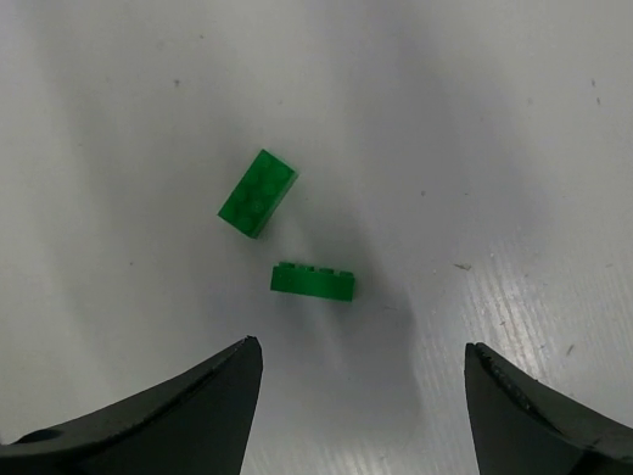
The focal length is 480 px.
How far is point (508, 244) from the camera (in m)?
0.199
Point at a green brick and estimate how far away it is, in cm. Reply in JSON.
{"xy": [269, 177], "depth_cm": 18.6}
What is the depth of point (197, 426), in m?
0.101
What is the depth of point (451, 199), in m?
0.197
